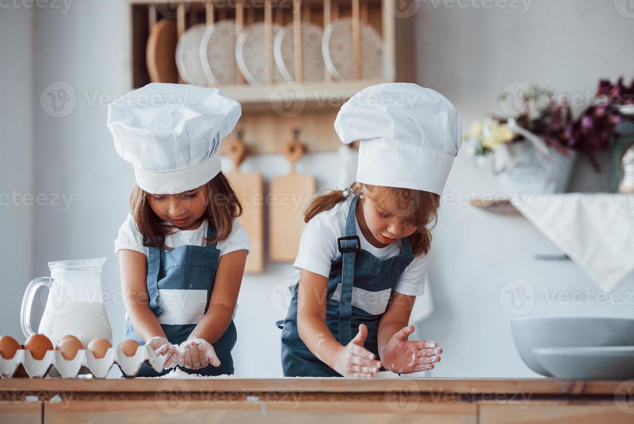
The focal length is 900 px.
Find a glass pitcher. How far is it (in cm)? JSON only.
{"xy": [70, 302], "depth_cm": 182.1}
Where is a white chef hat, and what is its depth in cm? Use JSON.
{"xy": [172, 134], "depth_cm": 193.0}
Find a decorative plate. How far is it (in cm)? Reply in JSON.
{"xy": [219, 53], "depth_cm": 303.5}
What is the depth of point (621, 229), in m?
2.840
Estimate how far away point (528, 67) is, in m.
3.161
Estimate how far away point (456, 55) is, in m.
3.180
